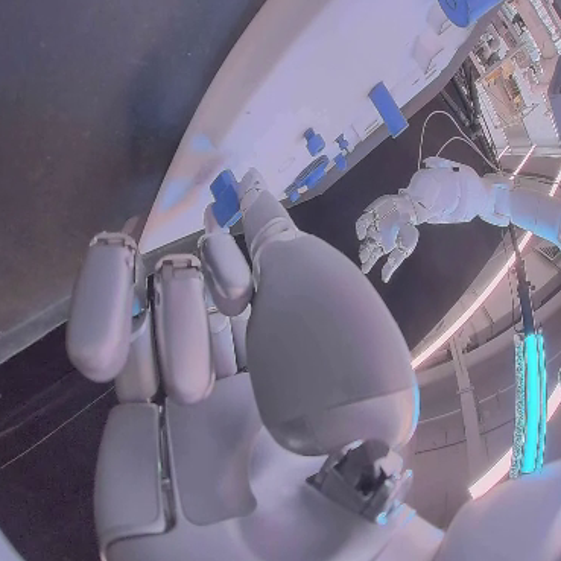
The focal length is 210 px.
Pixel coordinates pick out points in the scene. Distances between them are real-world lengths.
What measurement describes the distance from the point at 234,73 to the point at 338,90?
73 mm

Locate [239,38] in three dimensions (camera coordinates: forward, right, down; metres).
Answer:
(0.055, -0.015, -0.074)

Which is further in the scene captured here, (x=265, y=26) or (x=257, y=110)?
(x=257, y=110)

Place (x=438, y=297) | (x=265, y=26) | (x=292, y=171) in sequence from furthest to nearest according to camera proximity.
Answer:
(x=438, y=297) → (x=292, y=171) → (x=265, y=26)

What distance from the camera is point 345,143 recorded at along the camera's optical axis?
0.24m

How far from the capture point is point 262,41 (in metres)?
0.05

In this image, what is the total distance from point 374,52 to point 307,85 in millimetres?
52

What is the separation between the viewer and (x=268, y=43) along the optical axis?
0.05 m

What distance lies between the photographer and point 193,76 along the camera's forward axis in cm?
5.9

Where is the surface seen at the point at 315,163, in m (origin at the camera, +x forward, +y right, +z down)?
(0.270, 0.051, -0.133)

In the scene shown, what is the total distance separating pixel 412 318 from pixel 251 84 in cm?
147.1

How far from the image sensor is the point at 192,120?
78 millimetres

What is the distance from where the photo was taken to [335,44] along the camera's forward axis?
0.204 ft

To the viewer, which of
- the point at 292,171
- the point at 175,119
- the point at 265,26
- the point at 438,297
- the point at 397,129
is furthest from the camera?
the point at 438,297

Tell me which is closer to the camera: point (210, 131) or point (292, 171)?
point (210, 131)

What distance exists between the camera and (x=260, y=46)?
0.06 metres

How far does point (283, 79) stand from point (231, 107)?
0.94 inches

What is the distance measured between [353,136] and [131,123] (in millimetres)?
301

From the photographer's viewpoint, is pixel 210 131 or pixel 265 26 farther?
pixel 210 131

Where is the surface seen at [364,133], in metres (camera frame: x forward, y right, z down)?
(0.281, 0.139, -0.188)

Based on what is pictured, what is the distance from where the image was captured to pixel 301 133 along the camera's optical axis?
5.13 inches

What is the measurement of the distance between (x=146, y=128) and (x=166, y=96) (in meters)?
0.01

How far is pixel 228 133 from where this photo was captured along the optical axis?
79 mm
